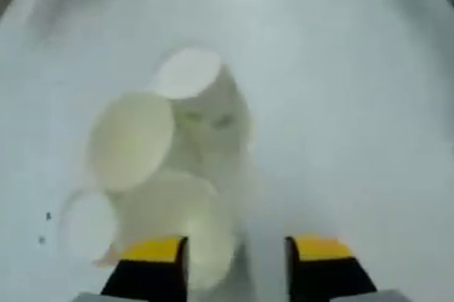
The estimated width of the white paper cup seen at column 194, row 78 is 2 in.
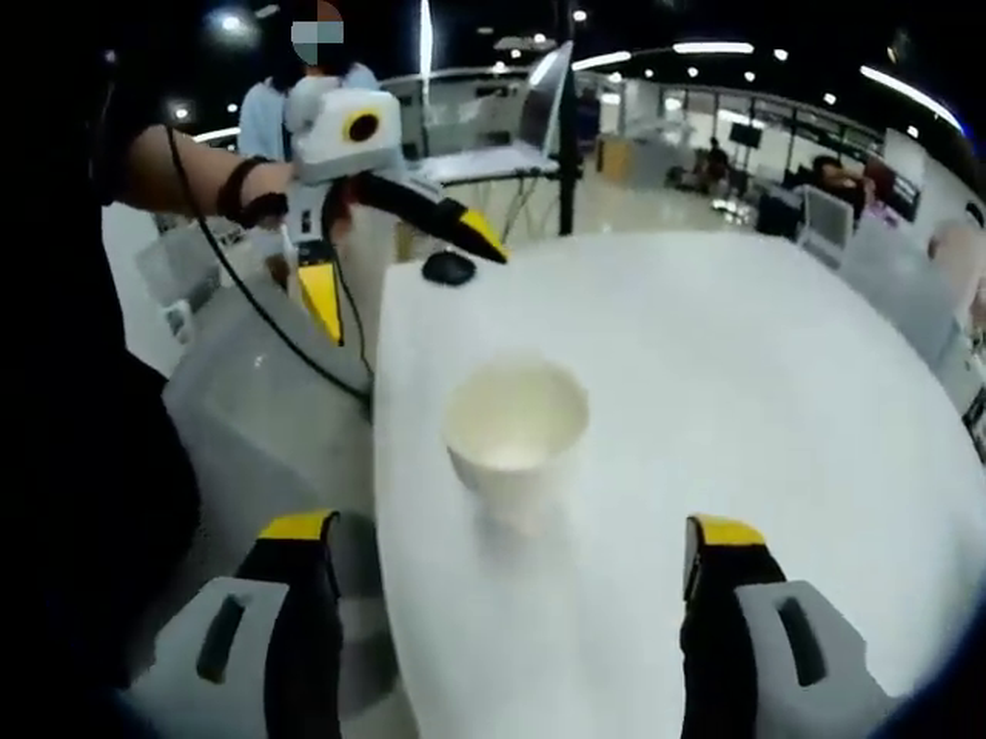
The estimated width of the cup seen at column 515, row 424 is 3 in.
